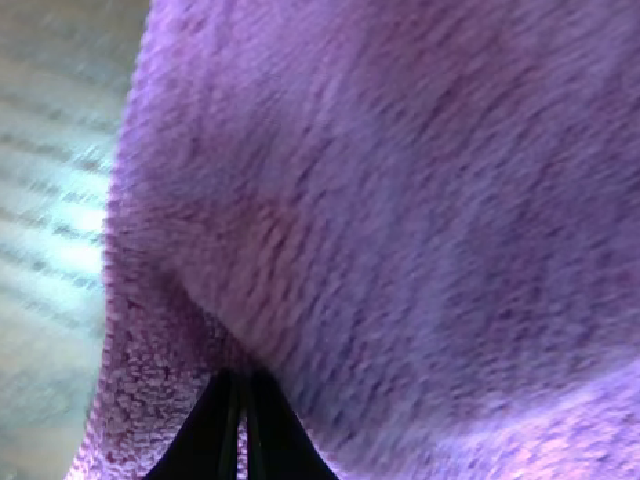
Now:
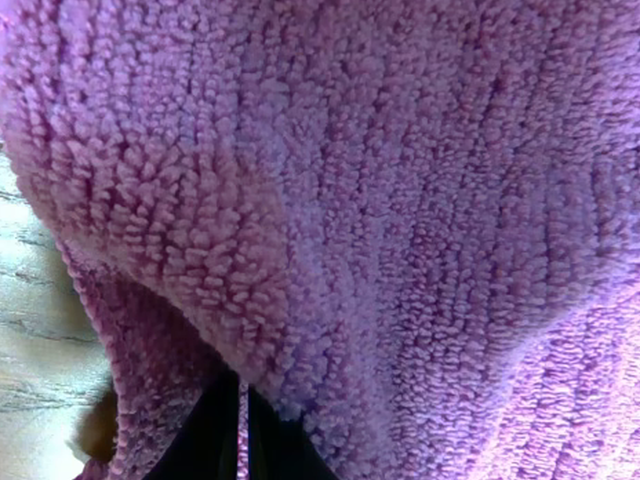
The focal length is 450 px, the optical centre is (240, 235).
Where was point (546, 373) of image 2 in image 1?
out of view
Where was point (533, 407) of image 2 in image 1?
out of view
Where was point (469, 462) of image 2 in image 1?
out of view
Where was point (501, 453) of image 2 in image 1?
out of view
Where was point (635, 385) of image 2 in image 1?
out of view
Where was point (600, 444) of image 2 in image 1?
out of view
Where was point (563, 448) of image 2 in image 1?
out of view
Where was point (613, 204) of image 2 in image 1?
out of view
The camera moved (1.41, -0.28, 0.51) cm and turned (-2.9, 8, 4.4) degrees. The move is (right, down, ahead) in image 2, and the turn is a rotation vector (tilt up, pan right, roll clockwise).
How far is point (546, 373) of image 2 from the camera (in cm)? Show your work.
Same point in image 1: out of view, so can't triangulate
Depth ≈ 10.2 cm
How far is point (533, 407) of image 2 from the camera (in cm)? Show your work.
Same point in image 1: out of view, so can't triangulate
Depth ≈ 10.5 cm
